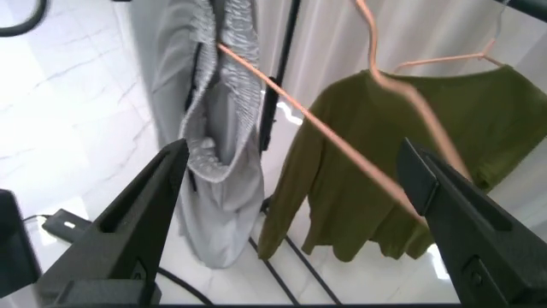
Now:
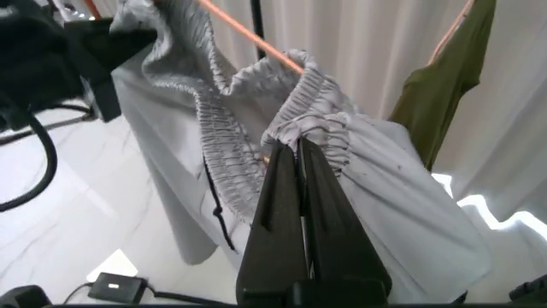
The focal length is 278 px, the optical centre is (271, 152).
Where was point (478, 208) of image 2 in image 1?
[428, 261]
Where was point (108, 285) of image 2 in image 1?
[65, 222]
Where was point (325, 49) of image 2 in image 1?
[340, 73]
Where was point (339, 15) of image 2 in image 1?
[363, 48]
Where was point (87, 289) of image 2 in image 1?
[43, 220]
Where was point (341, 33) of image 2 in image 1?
[359, 64]
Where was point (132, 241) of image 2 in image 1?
[100, 189]
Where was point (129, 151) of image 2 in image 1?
[125, 105]
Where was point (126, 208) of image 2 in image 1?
[104, 156]
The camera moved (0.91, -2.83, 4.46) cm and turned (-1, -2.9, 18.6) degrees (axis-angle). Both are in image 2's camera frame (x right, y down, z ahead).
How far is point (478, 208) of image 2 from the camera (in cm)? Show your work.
Match in image 1: (428, 261)
Lens distortion: small
Without the rotation = (428, 261) rotated by (1, 2.9, -18.6) degrees = (473, 200)
Parallax in y = 200 - 208 = -8 px, too small to triangulate
Estimated depth ~ 120.3 cm
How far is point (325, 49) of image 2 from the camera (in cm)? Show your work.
Match in image 1: (340, 73)
Lens distortion: small
Without the rotation = (340, 73) rotated by (1, 2.9, -18.6) degrees = (325, 46)
Parallax in y = 46 - 49 = -3 px, too small to triangulate
Estimated depth ~ 131.3 cm
